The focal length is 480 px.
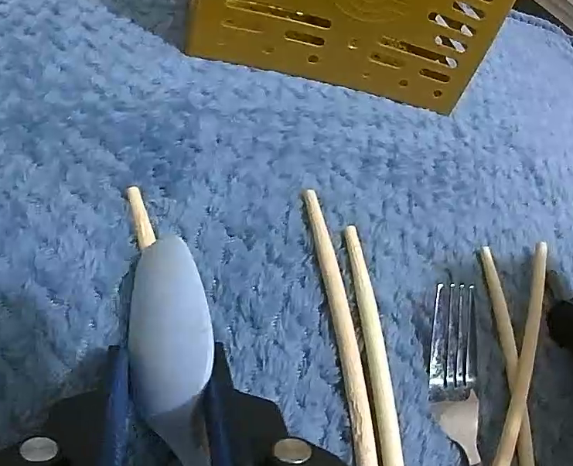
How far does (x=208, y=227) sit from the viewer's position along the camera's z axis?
6.27 inches

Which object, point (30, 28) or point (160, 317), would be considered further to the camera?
point (30, 28)

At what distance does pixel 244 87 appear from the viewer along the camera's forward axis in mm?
214

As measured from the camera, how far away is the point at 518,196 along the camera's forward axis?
24.0 cm

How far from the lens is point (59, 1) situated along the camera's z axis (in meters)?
0.217

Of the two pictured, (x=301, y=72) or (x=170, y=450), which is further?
(x=301, y=72)

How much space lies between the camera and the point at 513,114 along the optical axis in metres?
0.298

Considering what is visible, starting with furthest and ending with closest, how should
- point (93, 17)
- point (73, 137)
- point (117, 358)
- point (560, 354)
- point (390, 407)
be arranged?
point (93, 17), point (560, 354), point (73, 137), point (390, 407), point (117, 358)

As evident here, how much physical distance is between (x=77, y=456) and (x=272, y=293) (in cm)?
9.0

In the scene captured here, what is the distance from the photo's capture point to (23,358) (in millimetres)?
113

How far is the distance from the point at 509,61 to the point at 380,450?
348mm

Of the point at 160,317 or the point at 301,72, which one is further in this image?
the point at 301,72

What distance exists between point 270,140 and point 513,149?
16.5 cm

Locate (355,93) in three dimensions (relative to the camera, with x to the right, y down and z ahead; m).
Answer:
(0.038, -0.071, 0.242)

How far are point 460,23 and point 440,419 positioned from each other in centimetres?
18.1

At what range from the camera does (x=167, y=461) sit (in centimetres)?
11.2

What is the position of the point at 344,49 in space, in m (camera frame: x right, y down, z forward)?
(0.032, -0.089, 0.223)

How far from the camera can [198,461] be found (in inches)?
4.27

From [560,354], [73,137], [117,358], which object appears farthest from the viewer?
[560,354]

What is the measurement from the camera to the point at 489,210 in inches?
8.71

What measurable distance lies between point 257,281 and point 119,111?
0.089 meters

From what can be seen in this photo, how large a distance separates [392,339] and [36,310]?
115 mm

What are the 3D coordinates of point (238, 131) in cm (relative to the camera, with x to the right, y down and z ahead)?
(-1.9, -4.1, 19.3)
